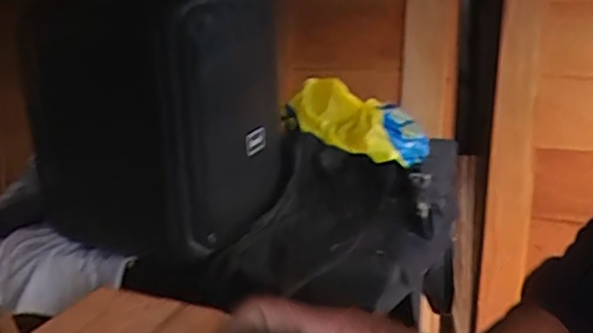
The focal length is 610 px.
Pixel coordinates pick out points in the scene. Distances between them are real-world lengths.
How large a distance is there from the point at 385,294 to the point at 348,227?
0.479 ft

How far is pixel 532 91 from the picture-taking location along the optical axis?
1.72 meters

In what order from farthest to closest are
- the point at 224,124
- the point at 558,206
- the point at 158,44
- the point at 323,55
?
the point at 558,206
the point at 323,55
the point at 224,124
the point at 158,44

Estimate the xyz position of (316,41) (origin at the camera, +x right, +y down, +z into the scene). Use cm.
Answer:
(5.0, -30.8, 150.7)

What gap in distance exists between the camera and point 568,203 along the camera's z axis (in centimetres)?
169.9

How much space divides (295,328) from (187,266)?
1.465 ft

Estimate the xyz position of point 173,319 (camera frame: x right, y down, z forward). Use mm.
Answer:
(-120, 149, 599)

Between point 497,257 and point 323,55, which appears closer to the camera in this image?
point 323,55

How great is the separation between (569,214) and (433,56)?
0.58 meters

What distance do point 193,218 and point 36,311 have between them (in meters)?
0.25

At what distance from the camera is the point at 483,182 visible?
1.90 metres

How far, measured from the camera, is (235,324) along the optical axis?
0.28m

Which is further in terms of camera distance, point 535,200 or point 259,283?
point 535,200

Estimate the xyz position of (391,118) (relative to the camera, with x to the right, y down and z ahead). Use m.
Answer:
(0.165, -0.083, 1.067)

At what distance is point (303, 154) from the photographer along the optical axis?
94.2 cm

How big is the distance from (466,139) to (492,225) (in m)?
0.36

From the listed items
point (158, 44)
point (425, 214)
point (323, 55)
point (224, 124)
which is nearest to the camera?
point (158, 44)

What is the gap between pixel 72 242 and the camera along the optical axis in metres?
0.82

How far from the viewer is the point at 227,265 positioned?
0.74 meters

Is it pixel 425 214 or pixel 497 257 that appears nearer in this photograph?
pixel 425 214

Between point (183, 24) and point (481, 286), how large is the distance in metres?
1.41

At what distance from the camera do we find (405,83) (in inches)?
67.51

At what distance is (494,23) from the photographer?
82.41 inches
